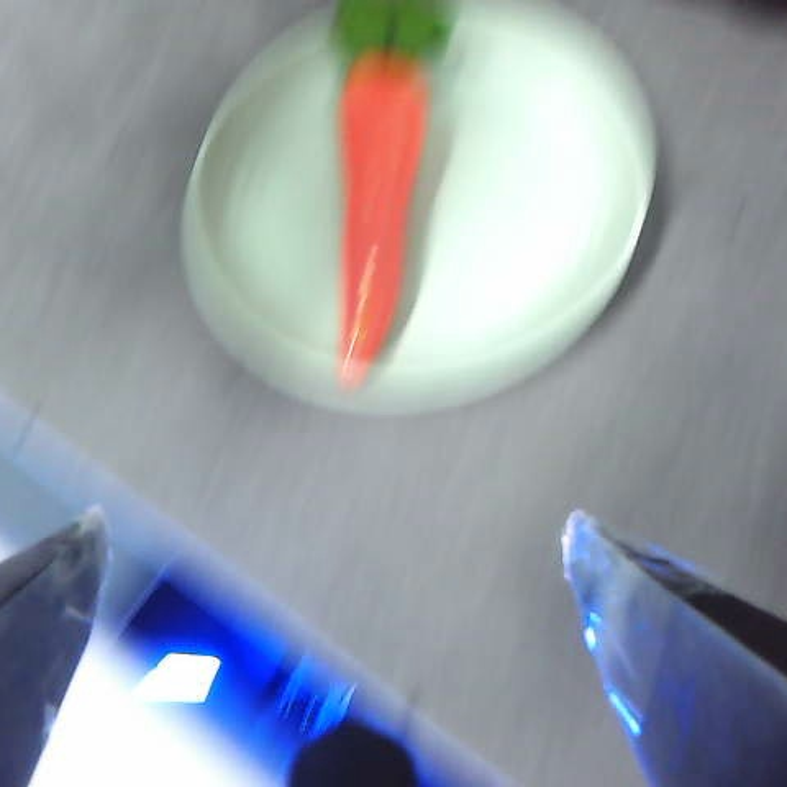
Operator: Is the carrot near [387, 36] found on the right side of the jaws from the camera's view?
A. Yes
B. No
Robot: A.
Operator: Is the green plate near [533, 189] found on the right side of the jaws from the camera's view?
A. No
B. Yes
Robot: B.
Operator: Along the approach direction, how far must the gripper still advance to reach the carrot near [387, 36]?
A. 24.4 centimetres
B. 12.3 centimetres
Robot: A.
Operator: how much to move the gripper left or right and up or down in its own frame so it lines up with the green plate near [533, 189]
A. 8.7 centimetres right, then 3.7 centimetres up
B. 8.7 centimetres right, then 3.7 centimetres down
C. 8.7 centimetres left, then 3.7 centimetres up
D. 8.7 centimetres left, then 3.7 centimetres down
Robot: A.
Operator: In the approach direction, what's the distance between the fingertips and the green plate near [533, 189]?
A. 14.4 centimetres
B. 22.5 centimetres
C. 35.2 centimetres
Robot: B.
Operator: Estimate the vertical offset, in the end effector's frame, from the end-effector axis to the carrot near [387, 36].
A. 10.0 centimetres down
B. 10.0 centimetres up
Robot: B.
